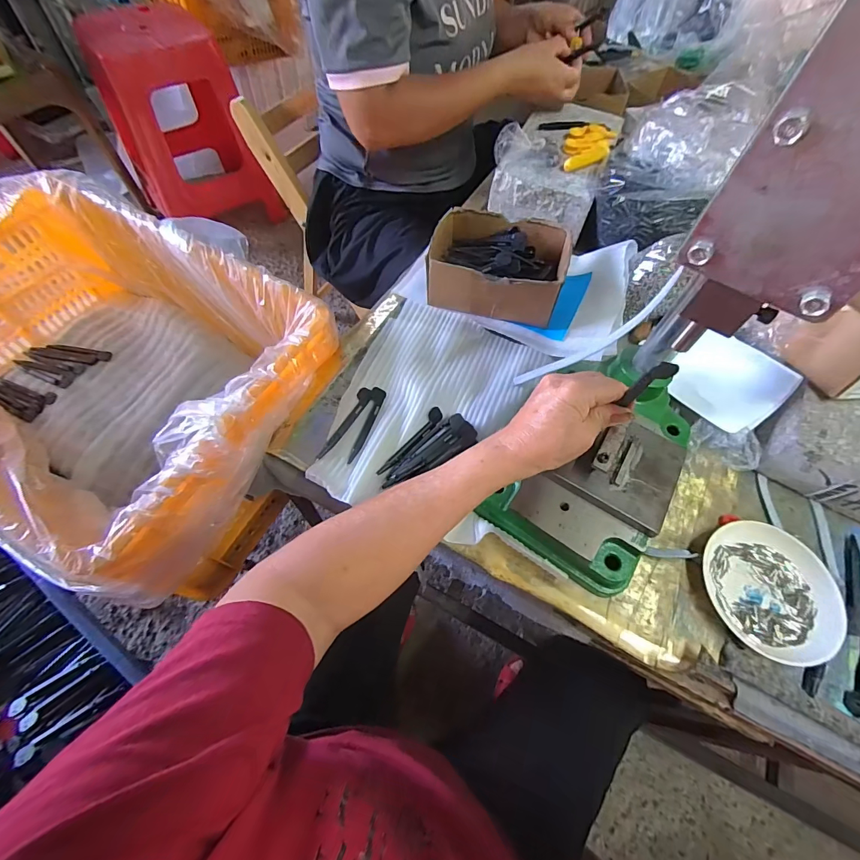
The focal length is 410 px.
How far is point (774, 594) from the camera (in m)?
0.367
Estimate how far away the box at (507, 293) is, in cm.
52.7
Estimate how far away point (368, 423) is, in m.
0.439
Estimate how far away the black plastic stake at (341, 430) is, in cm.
44.2
